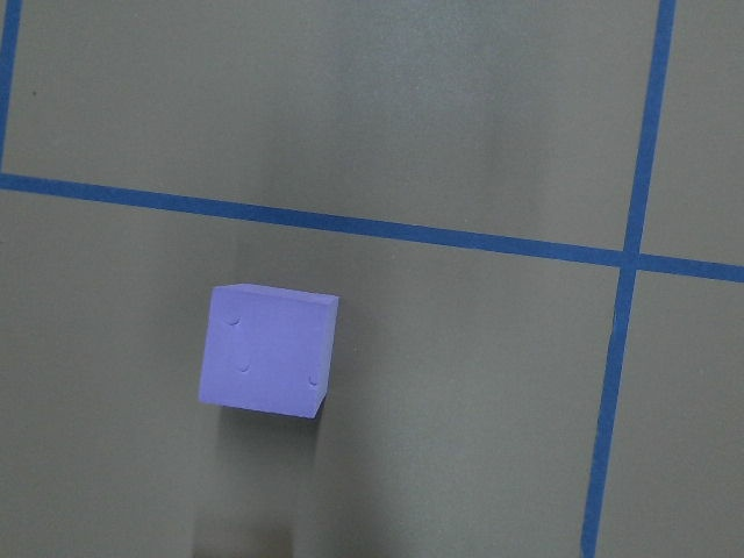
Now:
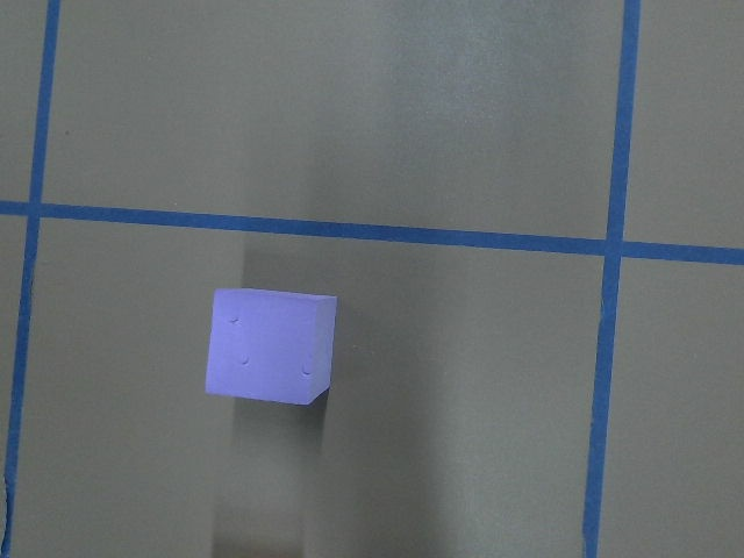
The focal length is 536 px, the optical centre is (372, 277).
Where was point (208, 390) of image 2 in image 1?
[202, 398]
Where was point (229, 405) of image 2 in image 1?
[215, 409]
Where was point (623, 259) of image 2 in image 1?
[639, 272]
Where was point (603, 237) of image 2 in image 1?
[621, 248]
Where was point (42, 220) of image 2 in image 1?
[4, 192]
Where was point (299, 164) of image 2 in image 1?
[303, 149]
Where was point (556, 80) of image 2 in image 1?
[583, 80]
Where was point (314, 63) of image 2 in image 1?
[325, 38]
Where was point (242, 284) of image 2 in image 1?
[236, 278]
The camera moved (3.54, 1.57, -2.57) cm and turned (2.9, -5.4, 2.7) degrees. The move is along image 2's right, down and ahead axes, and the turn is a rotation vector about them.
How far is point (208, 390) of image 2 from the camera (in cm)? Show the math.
Match in image 1: (202, 398)
Lens distortion: small
Without the rotation = (202, 398) rotated by (-2.9, 5.4, -2.7) degrees = (261, 430)
Parallax in x = 261 - 208 = 53 px
Pixels from centre = 261 - 372 = -111 px
Depth = (focal length * move right - pixels from centre * move ahead) / parallax = (536 * 3.54 - (-111) * (-2.57)) / 53 = (1897.44 - 285.27) / 53 = 1612.17 / 53 = 30.4 cm
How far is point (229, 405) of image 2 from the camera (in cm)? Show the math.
Match in image 1: (215, 409)
Lens distortion: small
Without the rotation = (215, 409) rotated by (-2.9, 5.4, -2.7) degrees = (274, 441)
Parallax in x = 274 - 229 = 45 px
Pixels from centre = 274 - 372 = -98 px
Depth = (focal length * move right - pixels from centre * move ahead) / parallax = (536 * 3.54 - (-98) * (-2.57)) / 45 = (1897.44 - 251.86) / 45 = 1645.58 / 45 = 36.6 cm
